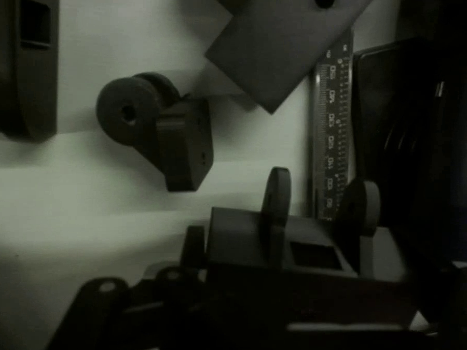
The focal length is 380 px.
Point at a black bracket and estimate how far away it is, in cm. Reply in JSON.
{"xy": [158, 122], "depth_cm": 13.2}
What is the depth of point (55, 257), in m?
0.18
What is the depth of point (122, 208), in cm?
18.0
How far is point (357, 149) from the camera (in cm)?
17.9
